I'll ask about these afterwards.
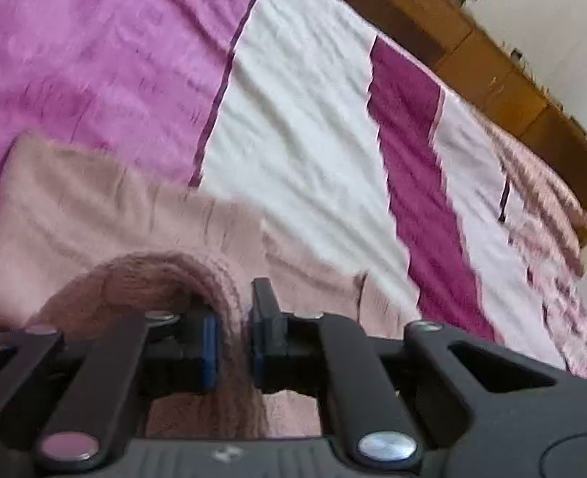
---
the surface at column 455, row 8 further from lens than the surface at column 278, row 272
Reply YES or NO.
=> YES
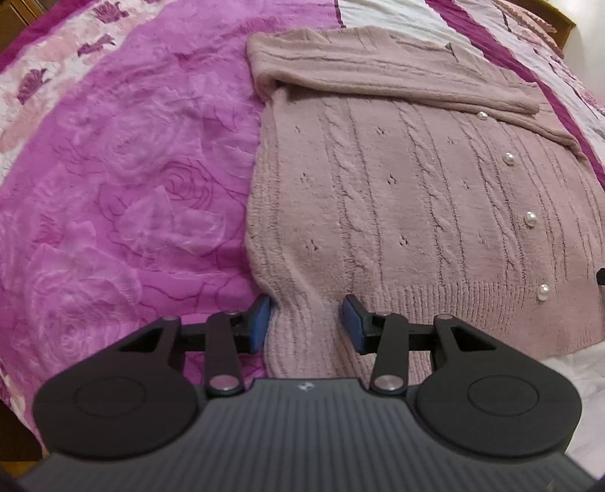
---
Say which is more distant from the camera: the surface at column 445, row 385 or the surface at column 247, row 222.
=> the surface at column 247, row 222
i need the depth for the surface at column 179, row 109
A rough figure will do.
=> 0.23 metres
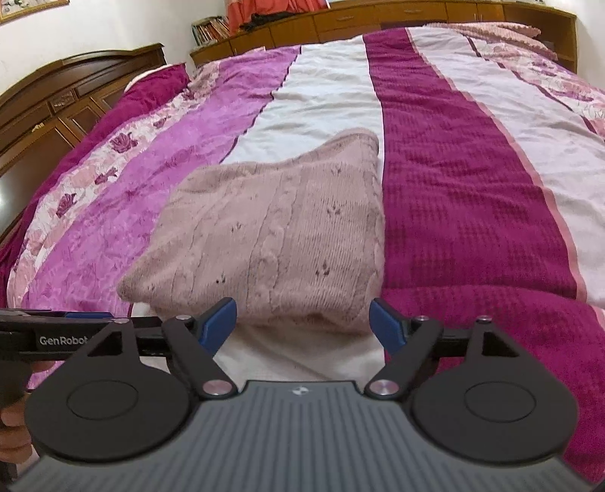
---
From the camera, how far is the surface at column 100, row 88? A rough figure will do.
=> 1.18 metres
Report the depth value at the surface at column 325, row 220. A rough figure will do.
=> 0.20 metres
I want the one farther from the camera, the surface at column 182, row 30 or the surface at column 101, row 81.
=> the surface at column 182, row 30
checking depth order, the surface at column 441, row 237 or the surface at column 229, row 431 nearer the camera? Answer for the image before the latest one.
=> the surface at column 229, row 431
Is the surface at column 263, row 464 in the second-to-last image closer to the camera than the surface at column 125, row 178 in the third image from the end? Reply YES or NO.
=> YES
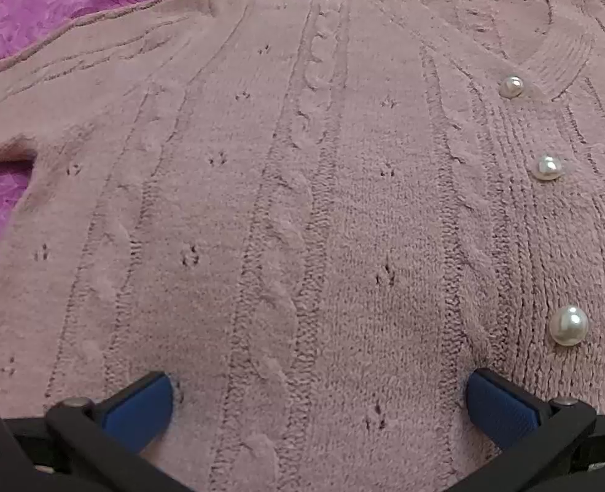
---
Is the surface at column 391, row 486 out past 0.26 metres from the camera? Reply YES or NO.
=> NO
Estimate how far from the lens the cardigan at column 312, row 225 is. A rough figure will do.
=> 0.17 metres
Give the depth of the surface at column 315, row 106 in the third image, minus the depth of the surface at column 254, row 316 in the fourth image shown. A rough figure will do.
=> 0.41 metres
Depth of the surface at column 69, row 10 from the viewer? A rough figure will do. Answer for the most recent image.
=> 0.32 metres
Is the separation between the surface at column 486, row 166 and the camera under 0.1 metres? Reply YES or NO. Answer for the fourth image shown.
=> NO
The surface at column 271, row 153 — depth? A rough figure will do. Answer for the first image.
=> 0.61 metres
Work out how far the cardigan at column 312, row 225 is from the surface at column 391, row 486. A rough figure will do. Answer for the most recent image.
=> 0.09 metres
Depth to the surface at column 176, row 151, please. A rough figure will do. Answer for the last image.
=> 0.20 metres
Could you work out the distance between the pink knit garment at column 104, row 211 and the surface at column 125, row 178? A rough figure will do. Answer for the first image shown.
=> 0.05 metres
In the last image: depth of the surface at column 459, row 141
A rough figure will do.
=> 0.19 metres
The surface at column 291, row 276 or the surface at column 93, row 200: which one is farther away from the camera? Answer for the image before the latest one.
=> the surface at column 93, row 200
